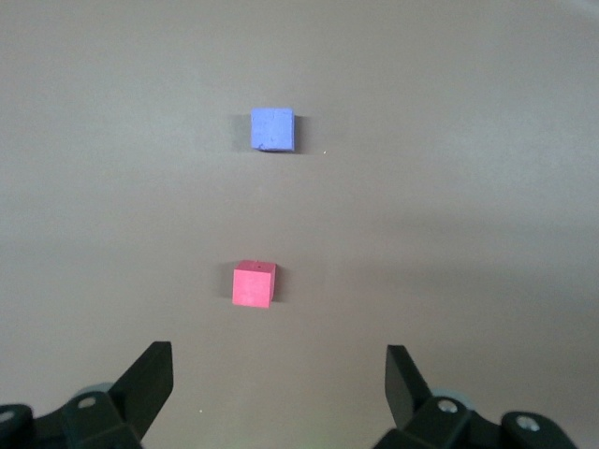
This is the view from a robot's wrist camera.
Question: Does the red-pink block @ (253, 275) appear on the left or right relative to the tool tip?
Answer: left

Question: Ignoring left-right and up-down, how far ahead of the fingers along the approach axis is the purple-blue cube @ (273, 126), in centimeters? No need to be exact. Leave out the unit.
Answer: 39

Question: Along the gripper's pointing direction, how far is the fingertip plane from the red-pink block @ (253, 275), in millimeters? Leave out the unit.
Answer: 410

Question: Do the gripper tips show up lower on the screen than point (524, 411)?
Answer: no

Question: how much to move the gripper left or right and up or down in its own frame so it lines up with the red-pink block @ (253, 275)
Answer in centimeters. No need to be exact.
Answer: left: 7 / down: 5

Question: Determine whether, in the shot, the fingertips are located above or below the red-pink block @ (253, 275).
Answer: below

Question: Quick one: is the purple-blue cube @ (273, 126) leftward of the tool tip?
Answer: yes

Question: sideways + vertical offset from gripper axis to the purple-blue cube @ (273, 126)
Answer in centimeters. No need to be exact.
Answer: left: 3 / up: 18

